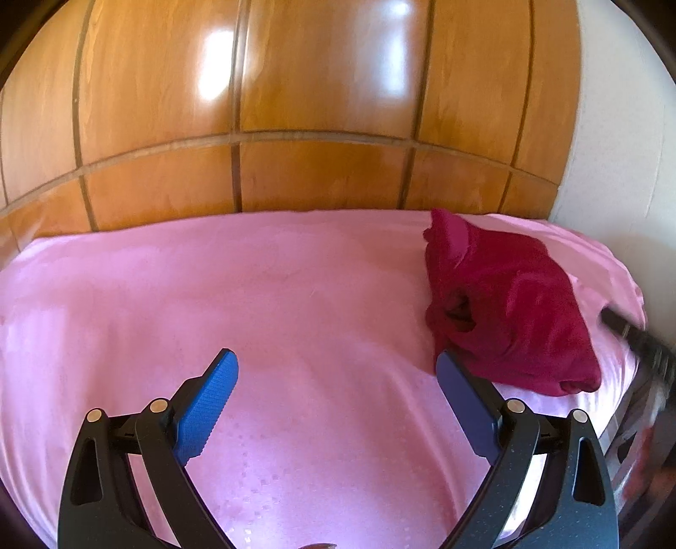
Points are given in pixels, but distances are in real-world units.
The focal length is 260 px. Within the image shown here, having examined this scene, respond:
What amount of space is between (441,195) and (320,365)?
58.1 cm

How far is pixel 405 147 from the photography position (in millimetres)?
515

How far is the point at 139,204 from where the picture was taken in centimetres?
42.0

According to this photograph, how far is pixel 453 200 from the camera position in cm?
63.8

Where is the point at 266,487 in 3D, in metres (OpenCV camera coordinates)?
(-0.048, 0.134, 0.124)

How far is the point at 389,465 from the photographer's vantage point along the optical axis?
0.470 ft

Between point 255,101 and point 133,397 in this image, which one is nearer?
point 133,397

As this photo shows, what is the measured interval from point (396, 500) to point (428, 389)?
9.5cm

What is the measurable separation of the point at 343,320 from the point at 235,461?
162 mm

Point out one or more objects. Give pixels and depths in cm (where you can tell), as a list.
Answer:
- pink bed sheet [262,295]: 27.5 cm
- glossy wooden panelled headboard [295,105]: 40.8 cm
- dark red garment [511,308]

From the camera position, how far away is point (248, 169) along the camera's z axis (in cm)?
46.3

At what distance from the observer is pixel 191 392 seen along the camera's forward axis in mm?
75

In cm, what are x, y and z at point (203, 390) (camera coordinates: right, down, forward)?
(-4.9, 4.0, 7.8)

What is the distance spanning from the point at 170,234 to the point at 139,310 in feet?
0.69

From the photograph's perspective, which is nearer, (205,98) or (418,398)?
(418,398)

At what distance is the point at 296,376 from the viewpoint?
7.71 inches

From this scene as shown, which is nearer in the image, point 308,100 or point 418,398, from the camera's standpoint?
point 418,398

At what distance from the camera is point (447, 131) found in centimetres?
50.5
